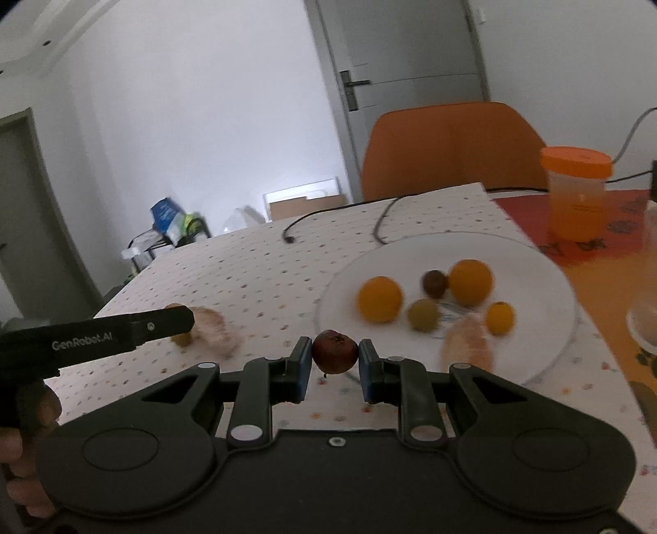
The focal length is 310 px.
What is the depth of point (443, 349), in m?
0.210
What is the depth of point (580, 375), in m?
0.160
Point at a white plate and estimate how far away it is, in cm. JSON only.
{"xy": [530, 282], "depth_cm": 22.9}
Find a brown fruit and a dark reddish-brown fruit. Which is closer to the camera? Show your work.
Brown fruit: at (434, 280), depth ≈ 26.6 cm
Dark reddish-brown fruit: at (334, 351), depth ≈ 12.4 cm
Depths: 12.4 < 26.6
Closer: dark reddish-brown fruit
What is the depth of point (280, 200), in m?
1.790
